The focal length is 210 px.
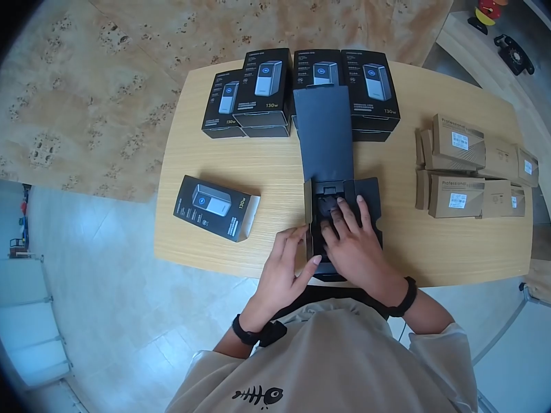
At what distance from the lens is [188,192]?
460 millimetres

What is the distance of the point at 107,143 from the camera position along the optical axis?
2.601 feet

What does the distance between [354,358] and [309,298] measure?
0.750ft

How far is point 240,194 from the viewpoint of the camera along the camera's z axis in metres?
0.432

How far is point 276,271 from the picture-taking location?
1.091 ft

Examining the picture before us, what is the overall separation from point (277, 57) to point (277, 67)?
0.098ft

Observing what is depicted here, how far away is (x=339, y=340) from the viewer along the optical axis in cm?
30.9

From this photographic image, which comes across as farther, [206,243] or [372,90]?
[206,243]

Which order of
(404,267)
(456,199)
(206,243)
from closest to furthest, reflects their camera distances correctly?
(456,199) → (404,267) → (206,243)

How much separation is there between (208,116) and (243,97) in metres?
0.131

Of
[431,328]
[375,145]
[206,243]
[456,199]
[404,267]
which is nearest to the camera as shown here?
[431,328]

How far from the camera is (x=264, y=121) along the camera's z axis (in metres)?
0.422

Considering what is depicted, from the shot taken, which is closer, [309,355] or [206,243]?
[309,355]

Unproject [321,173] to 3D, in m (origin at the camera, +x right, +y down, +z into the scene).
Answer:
(0.087, -0.063, 0.393)

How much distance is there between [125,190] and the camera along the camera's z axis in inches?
45.17

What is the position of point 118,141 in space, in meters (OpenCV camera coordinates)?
(-0.827, -0.339, 0.842)

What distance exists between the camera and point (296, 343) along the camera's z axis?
335mm

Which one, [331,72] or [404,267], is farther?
[404,267]

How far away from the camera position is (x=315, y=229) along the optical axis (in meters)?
0.391

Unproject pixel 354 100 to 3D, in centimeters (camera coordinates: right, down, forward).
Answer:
(14.0, -19.3, 33.1)

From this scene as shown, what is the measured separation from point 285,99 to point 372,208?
264 mm

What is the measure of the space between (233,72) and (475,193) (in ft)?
2.123

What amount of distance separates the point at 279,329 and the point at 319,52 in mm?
578
